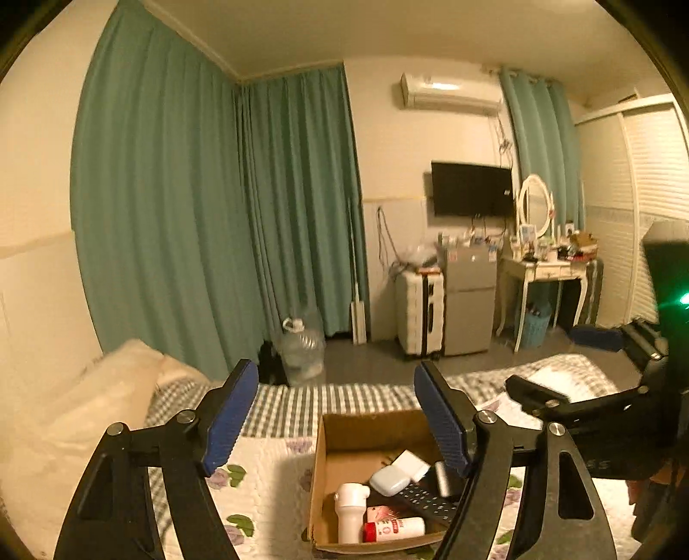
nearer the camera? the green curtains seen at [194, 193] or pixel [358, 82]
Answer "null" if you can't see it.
Going with the green curtains seen at [194, 193].
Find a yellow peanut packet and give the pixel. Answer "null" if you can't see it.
null
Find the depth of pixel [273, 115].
Approximately 1.87 metres.
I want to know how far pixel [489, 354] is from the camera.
It's roughly 1.75 metres from the lens.
